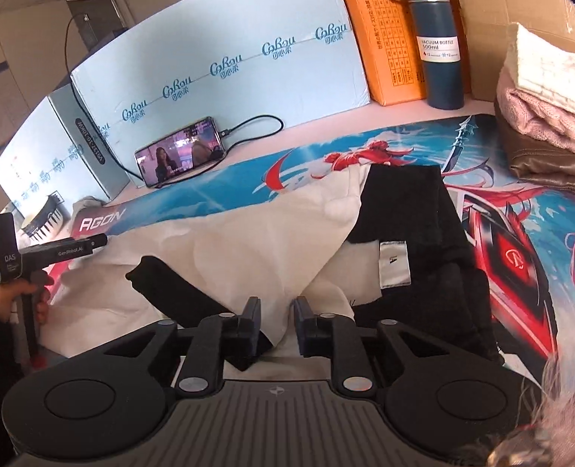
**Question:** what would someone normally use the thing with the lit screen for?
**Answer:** it's a phone, normally used for calls, messages and watching videos.

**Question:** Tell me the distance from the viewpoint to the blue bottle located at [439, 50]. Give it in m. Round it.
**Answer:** The camera is 0.30 metres from the blue bottle located at [439, 50].

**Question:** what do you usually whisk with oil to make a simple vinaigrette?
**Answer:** vinegar or lemon juice

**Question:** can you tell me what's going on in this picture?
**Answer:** a black gripper is in front of a crumpled white and black garment on a table with a colorful printed mat, with boxes, a phone and folded cloths around it.

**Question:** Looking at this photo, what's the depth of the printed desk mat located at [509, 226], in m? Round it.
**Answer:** It's 0.18 metres away.

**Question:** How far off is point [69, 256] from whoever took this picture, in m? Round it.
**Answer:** It's about 0.26 metres away.

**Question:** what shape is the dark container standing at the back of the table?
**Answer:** it's an upright cylinder.

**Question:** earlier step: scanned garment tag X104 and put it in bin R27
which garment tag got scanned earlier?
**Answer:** tag X104

